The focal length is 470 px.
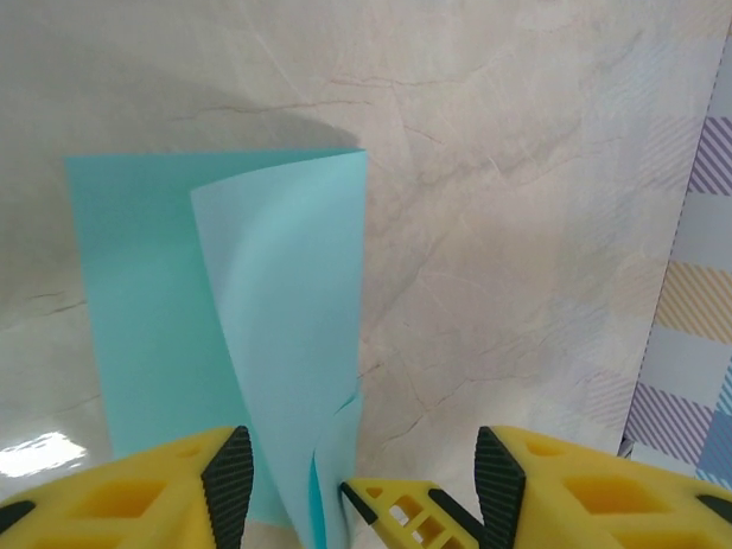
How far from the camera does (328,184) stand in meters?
0.161

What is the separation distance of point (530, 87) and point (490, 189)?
57mm

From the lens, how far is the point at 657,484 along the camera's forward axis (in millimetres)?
65

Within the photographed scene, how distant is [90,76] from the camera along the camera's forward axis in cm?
10.5

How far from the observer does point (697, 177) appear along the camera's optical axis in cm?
57.1

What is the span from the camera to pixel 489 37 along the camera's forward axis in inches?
8.02

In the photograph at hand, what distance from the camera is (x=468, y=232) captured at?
23.1 centimetres

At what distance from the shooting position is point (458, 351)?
0.253 metres

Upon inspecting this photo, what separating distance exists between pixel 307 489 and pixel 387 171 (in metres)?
0.132

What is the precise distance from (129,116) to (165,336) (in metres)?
0.061

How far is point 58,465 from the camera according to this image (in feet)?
0.400

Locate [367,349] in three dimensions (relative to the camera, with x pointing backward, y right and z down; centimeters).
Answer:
(-19.9, 0.0, 3.2)

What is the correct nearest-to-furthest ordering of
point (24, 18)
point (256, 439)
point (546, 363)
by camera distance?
point (24, 18)
point (256, 439)
point (546, 363)

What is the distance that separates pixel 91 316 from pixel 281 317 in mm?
60

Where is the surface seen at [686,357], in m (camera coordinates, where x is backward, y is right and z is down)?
(-0.606, 0.417, 0.108)

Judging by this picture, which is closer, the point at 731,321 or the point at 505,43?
the point at 505,43

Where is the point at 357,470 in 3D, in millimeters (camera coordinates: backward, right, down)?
(-217, -4, 91)

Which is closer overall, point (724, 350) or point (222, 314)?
point (222, 314)

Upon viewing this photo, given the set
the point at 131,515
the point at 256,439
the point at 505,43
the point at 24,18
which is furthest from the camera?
the point at 505,43

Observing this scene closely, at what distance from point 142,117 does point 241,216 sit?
38mm

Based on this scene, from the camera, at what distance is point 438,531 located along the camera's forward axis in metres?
0.177

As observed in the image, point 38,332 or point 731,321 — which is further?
point 731,321

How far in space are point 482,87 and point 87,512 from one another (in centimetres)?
20.8
